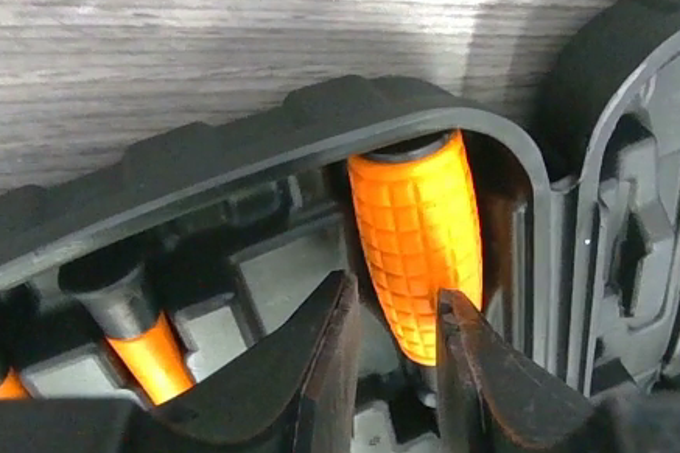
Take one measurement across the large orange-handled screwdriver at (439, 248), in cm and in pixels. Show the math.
Physical size ≈ 2.5 cm
Edge pixels: (367, 264), (480, 239)
Size in pixels = √((480 - 367)² + (264 - 239)²) = 116 px
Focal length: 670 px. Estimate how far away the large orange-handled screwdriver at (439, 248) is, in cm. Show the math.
Distance from the camera = focal length · physical size / size in pixels = 670 · 2.5 / 116 = 14.4 cm
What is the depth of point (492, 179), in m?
0.152
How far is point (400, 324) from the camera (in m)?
0.159
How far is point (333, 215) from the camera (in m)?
0.151
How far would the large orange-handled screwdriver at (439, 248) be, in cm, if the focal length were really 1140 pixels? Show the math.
Distance from the camera = focal length · physical size / size in pixels = 1140 · 2.5 / 116 = 24.6 cm
